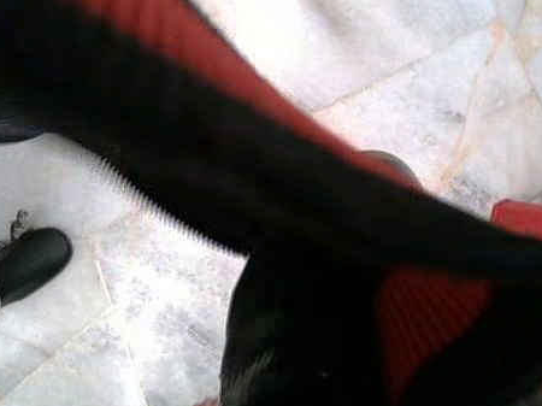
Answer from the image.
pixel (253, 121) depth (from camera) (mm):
75
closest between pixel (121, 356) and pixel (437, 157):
pixel (121, 356)
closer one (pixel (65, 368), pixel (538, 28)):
pixel (65, 368)
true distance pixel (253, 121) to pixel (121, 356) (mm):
650
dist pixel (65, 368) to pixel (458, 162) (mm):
681
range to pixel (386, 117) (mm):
792
